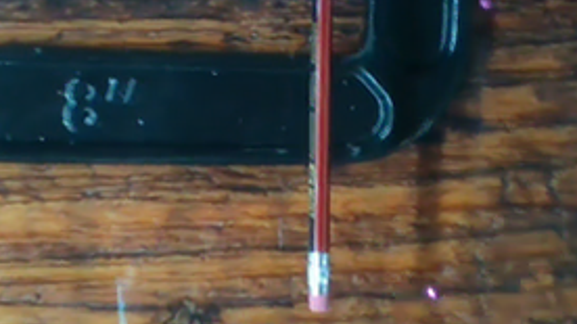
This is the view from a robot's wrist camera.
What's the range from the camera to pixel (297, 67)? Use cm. About 36.9 cm from the camera.
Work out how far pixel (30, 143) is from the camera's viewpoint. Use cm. It's about 36.3 cm away.
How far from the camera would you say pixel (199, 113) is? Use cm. Approximately 36.8 cm.
